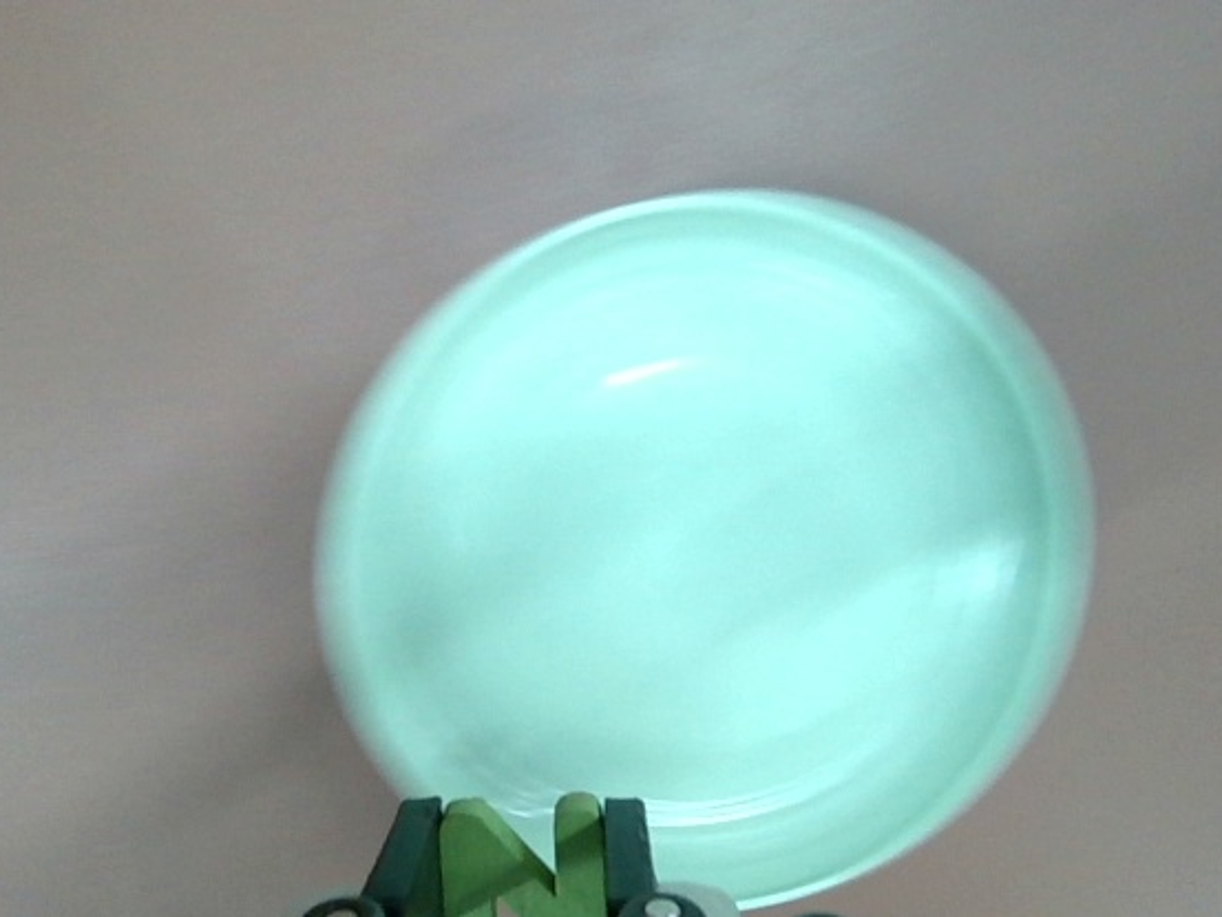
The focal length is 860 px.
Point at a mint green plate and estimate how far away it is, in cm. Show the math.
Location: (708, 520)
Edge pixels: (350, 434), (1075, 631)
Span in pixels = √((1075 - 350)² + (631 - 434)²) = 751 px
Physical span ≈ 21.3 cm
Depth = focal length · physical span / span in pixels = 860 · 21.3 / 751 = 24.4 cm
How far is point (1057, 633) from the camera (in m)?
0.238
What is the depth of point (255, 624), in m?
0.250
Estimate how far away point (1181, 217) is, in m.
0.233
